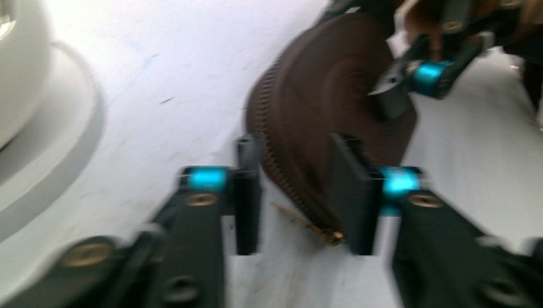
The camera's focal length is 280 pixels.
Question: Distance from camera to the surface at x=471, y=268: does it exceed 3 centimetres?
Answer: Yes.

Question: Distance from camera to the surface at x=368, y=266: does it exceed 7 centimetres?
Answer: Yes.

Question: Distance from camera to the surface at x=28, y=62: does it exceed 7.3 centimetres?
Answer: Yes.

Question: Distance from camera to the surface at x=300, y=121: does it exceed 21 centimetres?
Answer: No.

